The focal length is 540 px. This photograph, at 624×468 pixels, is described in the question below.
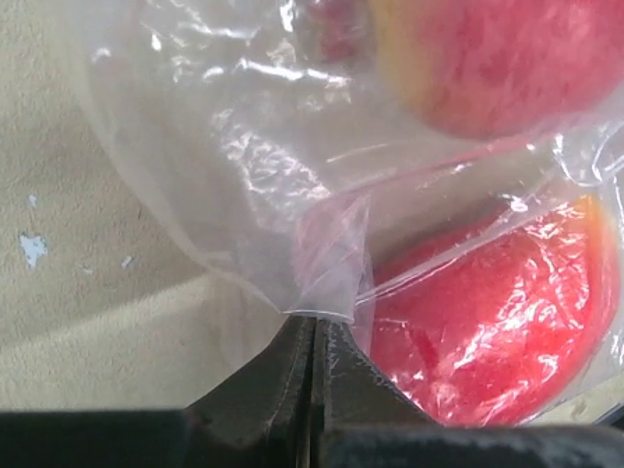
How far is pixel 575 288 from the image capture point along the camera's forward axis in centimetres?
19.2

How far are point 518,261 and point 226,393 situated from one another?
0.13 m

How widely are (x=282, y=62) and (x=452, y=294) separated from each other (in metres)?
0.09

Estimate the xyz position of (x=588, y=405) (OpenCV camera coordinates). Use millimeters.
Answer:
(178, 111, 339)

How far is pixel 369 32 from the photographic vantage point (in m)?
0.15

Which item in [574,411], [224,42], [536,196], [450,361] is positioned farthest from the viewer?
[574,411]

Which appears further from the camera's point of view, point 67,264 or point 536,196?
point 536,196

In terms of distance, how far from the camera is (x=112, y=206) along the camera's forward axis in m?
0.14

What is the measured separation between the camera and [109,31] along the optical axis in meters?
0.13

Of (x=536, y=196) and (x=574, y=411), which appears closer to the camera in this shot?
(x=536, y=196)

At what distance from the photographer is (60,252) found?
14.1 cm

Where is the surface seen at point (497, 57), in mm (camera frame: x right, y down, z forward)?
(49, -46, 138)

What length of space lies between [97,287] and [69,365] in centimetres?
2.5

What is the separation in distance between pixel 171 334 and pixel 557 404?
253mm

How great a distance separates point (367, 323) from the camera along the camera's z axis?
0.17 m

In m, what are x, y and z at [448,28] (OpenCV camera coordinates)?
(0.035, -0.053, 0.136)

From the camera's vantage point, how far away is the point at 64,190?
13.5 centimetres

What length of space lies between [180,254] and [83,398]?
50mm

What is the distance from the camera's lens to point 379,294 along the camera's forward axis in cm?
17.6

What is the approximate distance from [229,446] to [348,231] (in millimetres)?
138

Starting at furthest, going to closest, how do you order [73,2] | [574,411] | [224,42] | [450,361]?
1. [574,411]
2. [450,361]
3. [224,42]
4. [73,2]

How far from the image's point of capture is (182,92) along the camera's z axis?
0.14 meters

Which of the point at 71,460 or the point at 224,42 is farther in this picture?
the point at 224,42
